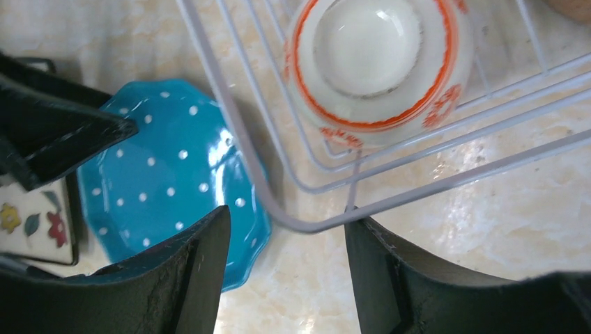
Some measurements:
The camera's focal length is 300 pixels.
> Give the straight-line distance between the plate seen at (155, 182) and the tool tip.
17.9 cm
